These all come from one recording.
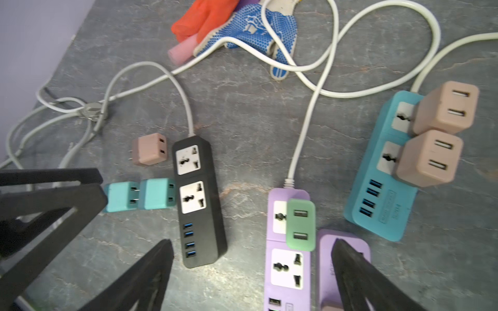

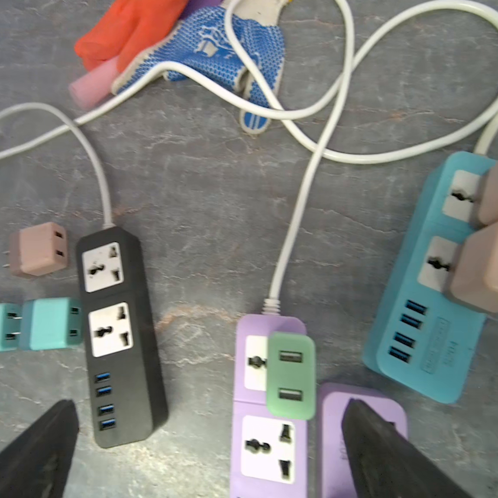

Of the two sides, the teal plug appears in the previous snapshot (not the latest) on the left.
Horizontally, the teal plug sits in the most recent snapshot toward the left.
